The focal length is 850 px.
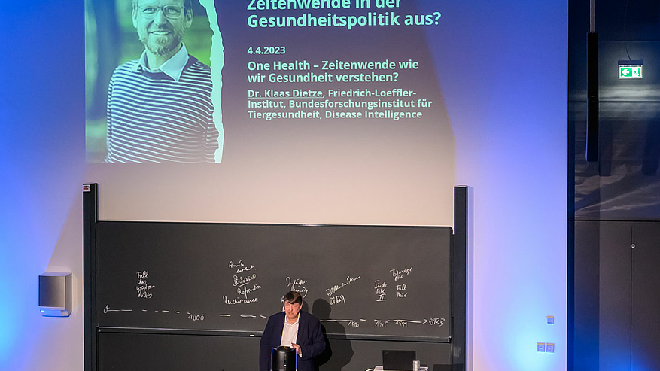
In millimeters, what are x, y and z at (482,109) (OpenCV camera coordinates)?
(1352, -677, 7620)

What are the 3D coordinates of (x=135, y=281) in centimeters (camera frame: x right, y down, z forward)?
(-182, 90, 785)

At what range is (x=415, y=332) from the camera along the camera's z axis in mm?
7583

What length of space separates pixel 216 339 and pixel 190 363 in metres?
0.34

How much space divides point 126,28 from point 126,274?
2318mm

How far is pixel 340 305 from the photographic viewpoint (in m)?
7.64

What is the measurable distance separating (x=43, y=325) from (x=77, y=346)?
403mm

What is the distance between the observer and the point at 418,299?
758cm

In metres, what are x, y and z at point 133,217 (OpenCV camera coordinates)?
(-1.86, 0.30, 7.92)

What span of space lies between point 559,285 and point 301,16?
132 inches

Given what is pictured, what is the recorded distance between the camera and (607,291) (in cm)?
800

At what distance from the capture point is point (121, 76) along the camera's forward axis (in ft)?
26.0

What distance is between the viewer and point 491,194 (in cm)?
764

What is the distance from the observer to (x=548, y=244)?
764cm

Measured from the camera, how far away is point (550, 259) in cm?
764

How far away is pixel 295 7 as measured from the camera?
775 centimetres

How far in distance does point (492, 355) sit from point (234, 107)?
326 centimetres

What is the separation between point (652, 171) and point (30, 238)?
5870mm
